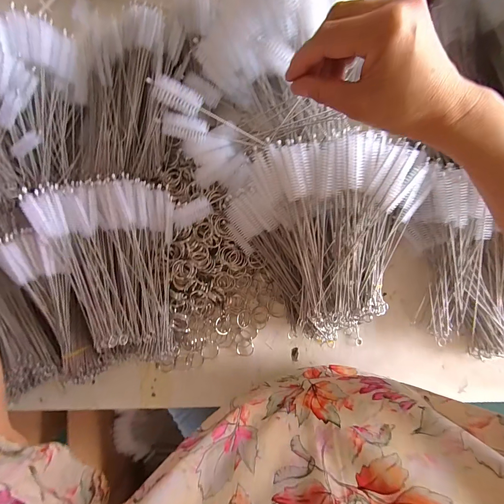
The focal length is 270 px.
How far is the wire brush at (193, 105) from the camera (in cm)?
29.4
